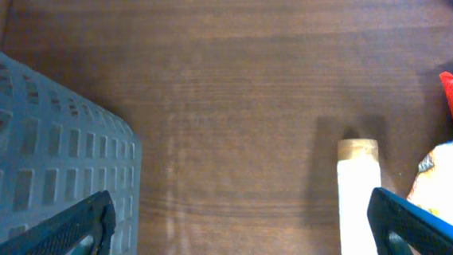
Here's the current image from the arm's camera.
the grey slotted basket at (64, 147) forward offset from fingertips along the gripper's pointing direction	0.112 metres
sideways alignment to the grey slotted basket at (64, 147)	0.152 metres left
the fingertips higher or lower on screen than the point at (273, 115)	lower
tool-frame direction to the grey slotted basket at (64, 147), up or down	down
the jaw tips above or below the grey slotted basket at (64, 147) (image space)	below
